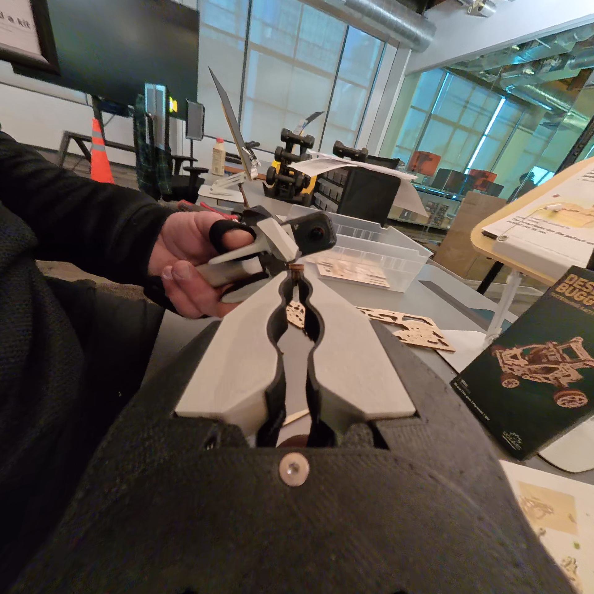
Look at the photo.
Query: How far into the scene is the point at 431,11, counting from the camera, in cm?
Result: 366.1
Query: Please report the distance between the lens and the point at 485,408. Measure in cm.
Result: 27.8
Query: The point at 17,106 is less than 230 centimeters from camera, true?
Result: No.
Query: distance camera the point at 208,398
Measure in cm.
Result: 6.7
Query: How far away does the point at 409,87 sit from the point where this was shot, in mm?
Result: 4300
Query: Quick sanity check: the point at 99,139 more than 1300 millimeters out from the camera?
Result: Yes.
